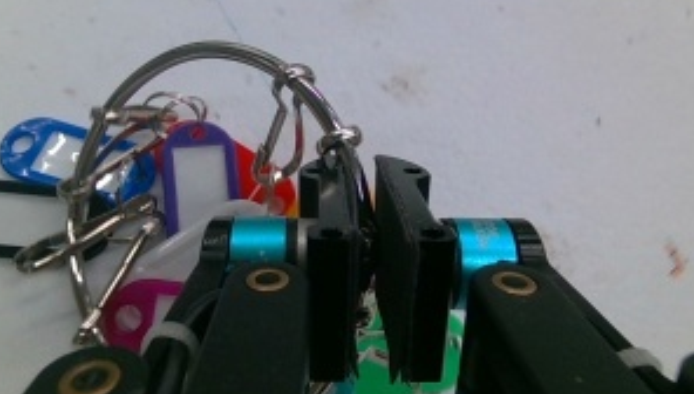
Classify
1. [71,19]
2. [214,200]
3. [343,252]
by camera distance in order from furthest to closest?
[71,19], [214,200], [343,252]

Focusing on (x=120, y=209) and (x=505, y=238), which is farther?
(x=120, y=209)

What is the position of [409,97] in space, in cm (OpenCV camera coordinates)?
(2.2, -3.6, 18.3)

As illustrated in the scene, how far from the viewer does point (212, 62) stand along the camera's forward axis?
17.3cm

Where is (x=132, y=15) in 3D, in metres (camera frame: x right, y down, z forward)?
(-0.078, -0.066, 0.176)

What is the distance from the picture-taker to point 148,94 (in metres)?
0.164

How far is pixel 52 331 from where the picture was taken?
0.424ft

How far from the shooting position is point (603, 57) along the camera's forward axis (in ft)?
0.681

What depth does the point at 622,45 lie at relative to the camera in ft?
0.697

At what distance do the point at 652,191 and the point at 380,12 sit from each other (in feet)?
0.384

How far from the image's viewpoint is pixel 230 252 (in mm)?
84

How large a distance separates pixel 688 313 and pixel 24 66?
0.748 feet

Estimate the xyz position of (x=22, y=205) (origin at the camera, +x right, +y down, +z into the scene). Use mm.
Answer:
(-93, 2, 139)

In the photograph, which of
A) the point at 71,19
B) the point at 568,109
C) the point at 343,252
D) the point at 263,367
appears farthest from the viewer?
the point at 568,109

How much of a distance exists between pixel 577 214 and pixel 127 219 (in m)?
0.143

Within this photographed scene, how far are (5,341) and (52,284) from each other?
0.017 meters

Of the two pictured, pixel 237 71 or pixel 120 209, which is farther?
pixel 237 71

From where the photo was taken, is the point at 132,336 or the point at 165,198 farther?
the point at 165,198

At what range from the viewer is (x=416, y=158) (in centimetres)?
17.2

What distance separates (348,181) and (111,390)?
61 millimetres

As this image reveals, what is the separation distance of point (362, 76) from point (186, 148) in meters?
0.070

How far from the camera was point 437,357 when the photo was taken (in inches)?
3.36

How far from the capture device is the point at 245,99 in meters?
0.170
